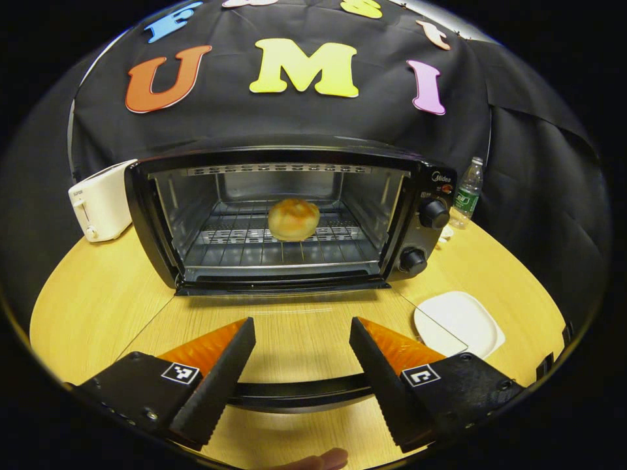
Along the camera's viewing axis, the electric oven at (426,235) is 8.3 inches out.
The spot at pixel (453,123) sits 21.8 inches from the camera.
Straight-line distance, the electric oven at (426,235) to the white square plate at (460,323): 5.9 inches.
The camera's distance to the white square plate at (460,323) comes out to 8.0 inches.
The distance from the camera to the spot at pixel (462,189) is 15.5 inches.
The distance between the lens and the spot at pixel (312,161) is 6.0 inches.
